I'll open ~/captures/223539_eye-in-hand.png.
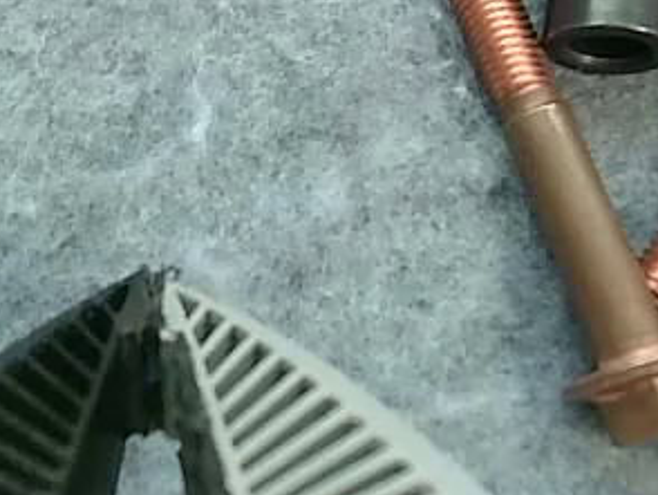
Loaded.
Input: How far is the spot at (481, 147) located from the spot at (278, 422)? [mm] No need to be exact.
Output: They're about 66 millimetres apart.
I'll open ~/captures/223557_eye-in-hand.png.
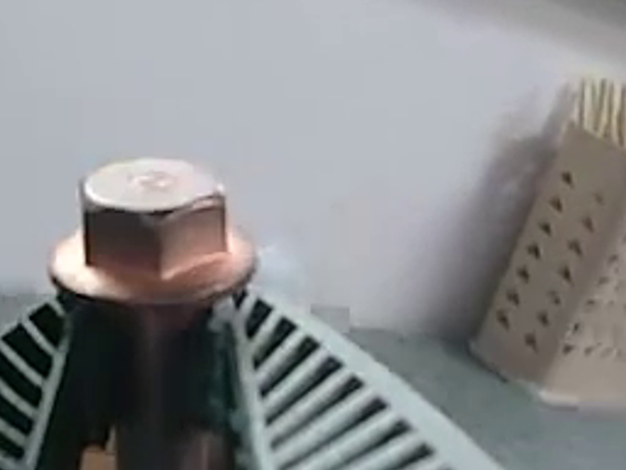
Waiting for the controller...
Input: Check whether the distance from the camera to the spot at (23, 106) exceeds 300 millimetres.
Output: yes
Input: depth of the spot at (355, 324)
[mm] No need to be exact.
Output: Approximately 666 millimetres.
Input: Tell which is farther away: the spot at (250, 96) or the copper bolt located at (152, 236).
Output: Probably the spot at (250, 96).
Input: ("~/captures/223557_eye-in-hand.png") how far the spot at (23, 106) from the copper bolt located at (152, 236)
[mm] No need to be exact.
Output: About 401 millimetres, straight-line.
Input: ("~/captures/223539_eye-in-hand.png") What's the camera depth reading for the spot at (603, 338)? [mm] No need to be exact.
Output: The camera is 136 millimetres from the spot at (603, 338).
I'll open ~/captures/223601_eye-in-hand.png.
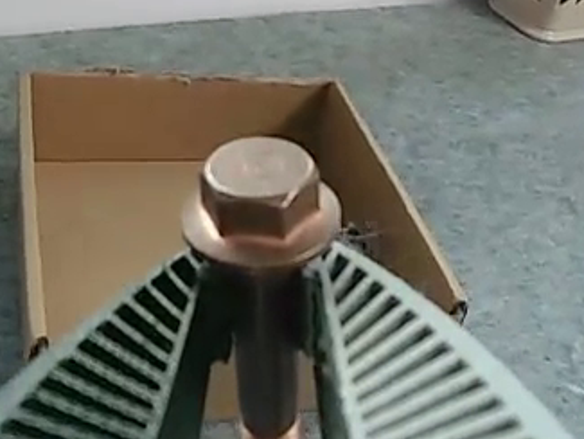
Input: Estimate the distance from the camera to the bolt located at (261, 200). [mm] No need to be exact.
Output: The depth is 108 millimetres.
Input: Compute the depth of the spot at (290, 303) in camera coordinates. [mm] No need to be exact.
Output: The spot at (290, 303) sits about 117 millimetres away.
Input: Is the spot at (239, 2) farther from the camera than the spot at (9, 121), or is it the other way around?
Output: The spot at (239, 2) is the more distant one.
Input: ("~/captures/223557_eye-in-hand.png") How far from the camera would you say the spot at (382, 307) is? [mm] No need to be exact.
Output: Roughly 673 millimetres from the viewpoint.
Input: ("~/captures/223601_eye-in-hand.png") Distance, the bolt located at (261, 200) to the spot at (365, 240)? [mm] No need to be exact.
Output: Best guess: 259 millimetres.
